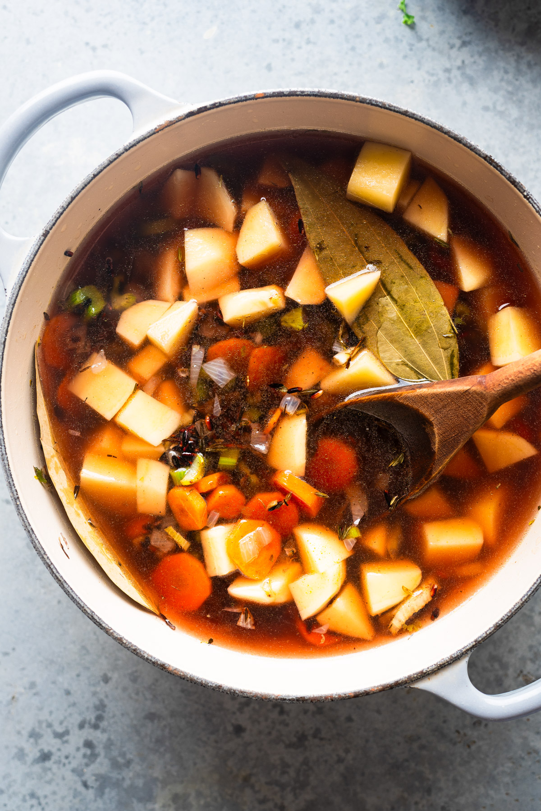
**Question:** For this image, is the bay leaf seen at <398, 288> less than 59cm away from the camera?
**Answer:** yep

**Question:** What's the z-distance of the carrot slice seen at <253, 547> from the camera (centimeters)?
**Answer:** 31.9cm

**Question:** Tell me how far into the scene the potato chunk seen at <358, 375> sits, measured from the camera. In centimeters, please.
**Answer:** 31.2cm

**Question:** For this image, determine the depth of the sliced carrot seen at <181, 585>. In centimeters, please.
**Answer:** 32.5cm

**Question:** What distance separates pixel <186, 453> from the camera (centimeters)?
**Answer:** 31.7cm

